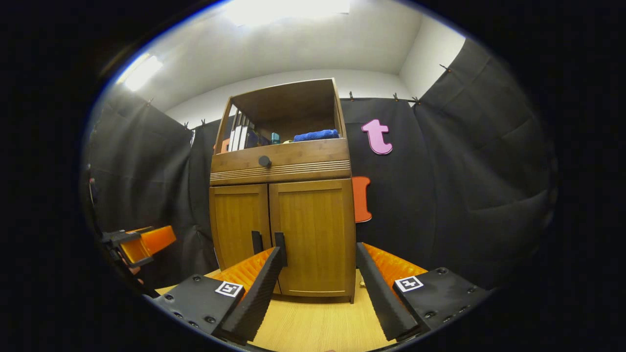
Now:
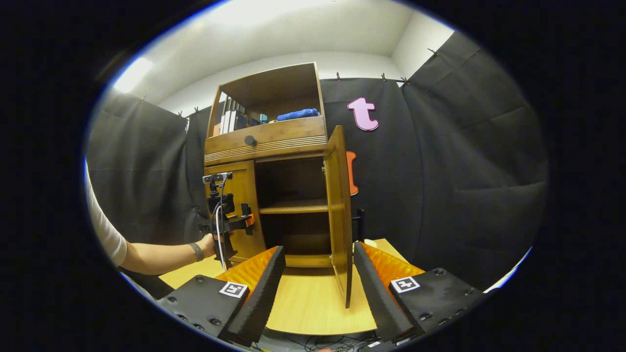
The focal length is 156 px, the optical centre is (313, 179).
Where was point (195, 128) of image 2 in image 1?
[200, 142]
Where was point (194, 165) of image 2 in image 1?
[197, 182]
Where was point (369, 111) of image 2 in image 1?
[383, 134]
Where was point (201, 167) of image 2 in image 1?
[205, 184]
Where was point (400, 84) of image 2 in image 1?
[411, 104]
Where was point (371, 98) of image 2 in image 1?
[385, 120]
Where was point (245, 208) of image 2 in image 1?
[256, 236]
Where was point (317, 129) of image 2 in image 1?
[340, 153]
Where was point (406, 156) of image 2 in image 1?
[419, 180]
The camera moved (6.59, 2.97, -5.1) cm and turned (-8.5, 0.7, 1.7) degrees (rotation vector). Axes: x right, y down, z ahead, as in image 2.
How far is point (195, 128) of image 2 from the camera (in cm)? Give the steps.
Match in image 1: (200, 142)
Lens distortion: too large to triangulate
Estimated depth ≈ 115.7 cm
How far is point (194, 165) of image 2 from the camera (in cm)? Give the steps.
Match in image 1: (197, 182)
Lens distortion: too large to triangulate
Estimated depth ≈ 114.3 cm
